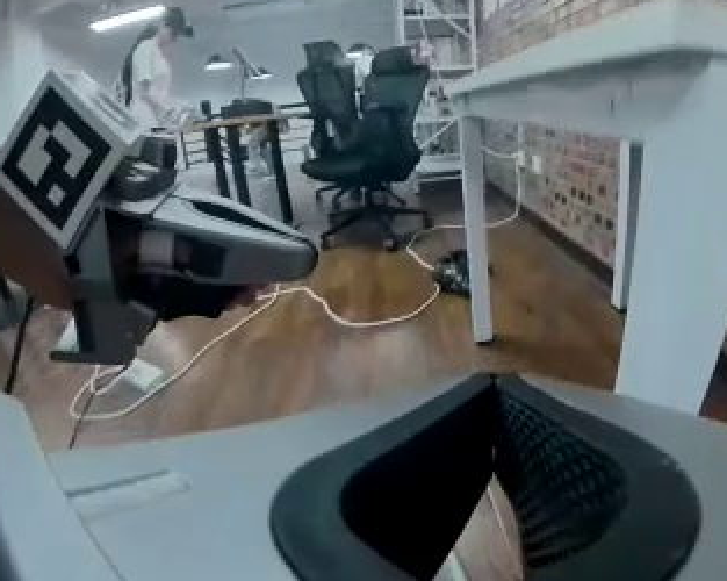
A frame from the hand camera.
From the camera, the surface at (x=621, y=328) is more distant than the surface at (x=649, y=166) by 77.3 cm.
In the comparison between the surface at (x=170, y=212) and the surface at (x=468, y=108), the closer to the camera is the surface at (x=170, y=212).
The surface at (x=537, y=177) is more remote from the camera than the surface at (x=723, y=352) by 101.7 cm.
Between the surface at (x=649, y=166) and the surface at (x=621, y=328), the distance is 101.7 cm.
The actual distance between the surface at (x=307, y=94) and the surface at (x=723, y=352) is close to 272.6 cm.
The surface at (x=307, y=94) is at a depth of 236.6 cm.
